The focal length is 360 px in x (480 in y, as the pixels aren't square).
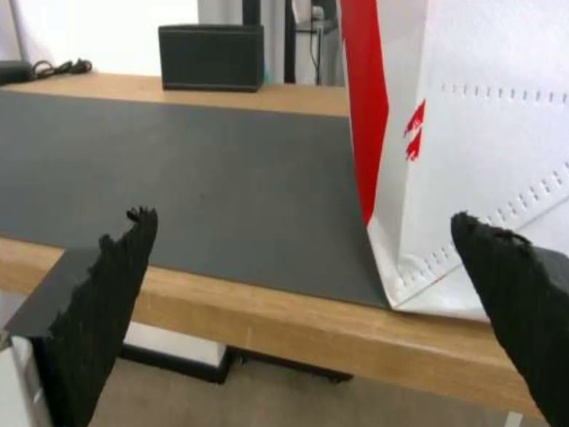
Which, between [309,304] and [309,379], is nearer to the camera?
[309,304]

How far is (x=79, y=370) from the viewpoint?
81 millimetres

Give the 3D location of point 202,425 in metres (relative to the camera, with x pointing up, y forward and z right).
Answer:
(-0.509, 1.112, -0.260)

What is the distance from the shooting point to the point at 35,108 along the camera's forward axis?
0.61 meters

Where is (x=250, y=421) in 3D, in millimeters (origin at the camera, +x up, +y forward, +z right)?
(-505, 1131, -108)

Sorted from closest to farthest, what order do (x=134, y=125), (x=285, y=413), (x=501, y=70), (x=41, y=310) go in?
(x=41, y=310) < (x=501, y=70) < (x=134, y=125) < (x=285, y=413)

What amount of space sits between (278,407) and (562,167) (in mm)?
1132

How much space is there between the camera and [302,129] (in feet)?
1.69

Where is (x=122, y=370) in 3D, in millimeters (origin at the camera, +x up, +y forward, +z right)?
(-426, 1253, -586)

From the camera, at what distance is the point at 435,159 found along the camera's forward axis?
0.597ft

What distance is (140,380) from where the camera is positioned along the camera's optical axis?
1.23m

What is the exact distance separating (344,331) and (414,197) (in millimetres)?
66

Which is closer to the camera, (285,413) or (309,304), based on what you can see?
(309,304)

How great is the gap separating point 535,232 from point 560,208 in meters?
0.01

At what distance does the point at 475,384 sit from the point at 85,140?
48.8 centimetres

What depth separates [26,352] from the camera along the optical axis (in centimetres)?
7.0

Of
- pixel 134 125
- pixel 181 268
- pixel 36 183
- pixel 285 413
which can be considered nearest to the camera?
pixel 181 268

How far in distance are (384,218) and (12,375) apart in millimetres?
180

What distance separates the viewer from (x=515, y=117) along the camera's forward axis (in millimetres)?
167

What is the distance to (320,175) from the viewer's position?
376 mm

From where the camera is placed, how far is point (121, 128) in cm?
51.3
